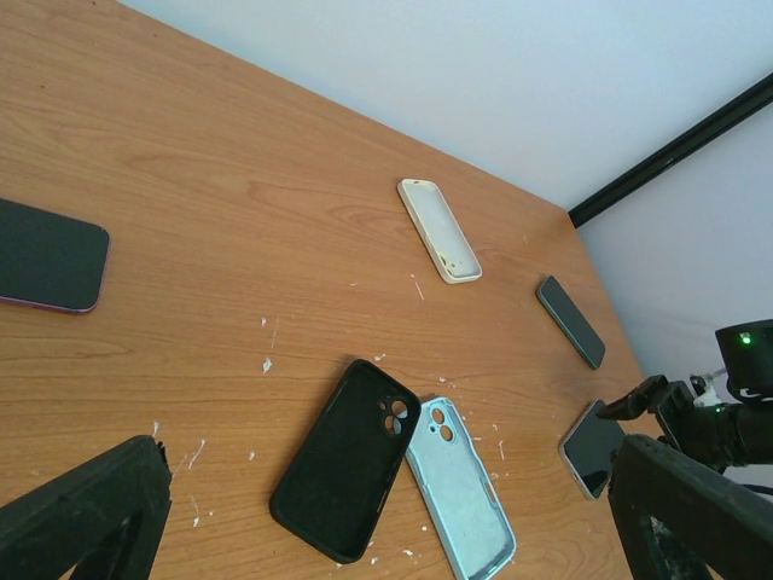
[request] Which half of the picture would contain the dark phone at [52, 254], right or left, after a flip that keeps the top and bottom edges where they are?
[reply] Right.
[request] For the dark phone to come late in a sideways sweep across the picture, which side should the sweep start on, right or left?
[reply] Right.
